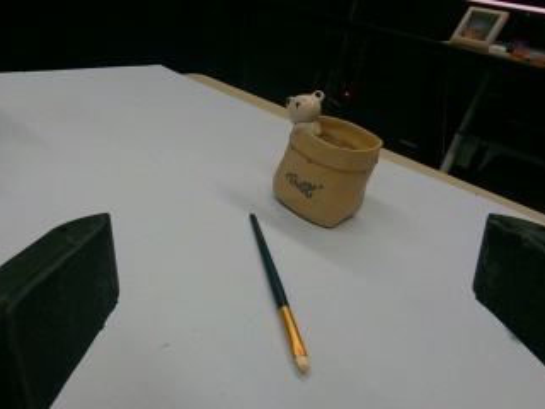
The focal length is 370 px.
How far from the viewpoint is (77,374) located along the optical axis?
181 millimetres

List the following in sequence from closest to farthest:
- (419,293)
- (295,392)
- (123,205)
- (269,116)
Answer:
(295,392) → (419,293) → (123,205) → (269,116)

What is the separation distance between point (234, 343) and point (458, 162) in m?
1.669

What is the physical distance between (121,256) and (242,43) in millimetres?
1602

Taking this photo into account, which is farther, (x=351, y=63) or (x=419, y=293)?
(x=351, y=63)

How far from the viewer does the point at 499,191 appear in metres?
1.046

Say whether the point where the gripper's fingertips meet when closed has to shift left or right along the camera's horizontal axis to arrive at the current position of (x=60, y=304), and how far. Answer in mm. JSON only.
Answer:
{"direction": "left", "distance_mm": 44}

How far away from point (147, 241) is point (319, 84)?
1731mm

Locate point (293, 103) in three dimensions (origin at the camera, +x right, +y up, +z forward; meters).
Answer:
(0.017, 0.084, 0.306)

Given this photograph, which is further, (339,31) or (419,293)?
(339,31)

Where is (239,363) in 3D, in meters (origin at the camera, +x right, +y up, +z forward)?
(-0.018, -0.087, 0.203)

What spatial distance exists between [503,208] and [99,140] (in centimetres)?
45.3

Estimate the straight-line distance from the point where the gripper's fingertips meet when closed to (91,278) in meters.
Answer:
0.058

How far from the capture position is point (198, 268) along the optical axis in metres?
0.260

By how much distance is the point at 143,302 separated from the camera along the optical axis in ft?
0.741

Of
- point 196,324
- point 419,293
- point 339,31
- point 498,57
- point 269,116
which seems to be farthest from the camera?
point 339,31

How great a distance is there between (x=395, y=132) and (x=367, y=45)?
0.508 meters

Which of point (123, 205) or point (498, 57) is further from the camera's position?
point (498, 57)

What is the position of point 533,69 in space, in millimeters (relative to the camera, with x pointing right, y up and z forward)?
(636, 330, 910)

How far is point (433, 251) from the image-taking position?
328 millimetres

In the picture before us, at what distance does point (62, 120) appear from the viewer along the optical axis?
43.0 centimetres

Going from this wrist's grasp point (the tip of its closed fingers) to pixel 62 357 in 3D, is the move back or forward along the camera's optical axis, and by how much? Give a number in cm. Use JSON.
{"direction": "back", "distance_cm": 4.7}

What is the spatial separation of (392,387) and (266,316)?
82 mm

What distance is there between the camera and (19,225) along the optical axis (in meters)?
0.264

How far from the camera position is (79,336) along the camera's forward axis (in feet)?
0.234

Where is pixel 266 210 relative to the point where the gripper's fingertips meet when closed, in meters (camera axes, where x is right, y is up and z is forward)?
(-0.012, 0.001, 0.226)

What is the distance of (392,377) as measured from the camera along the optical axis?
0.696 ft
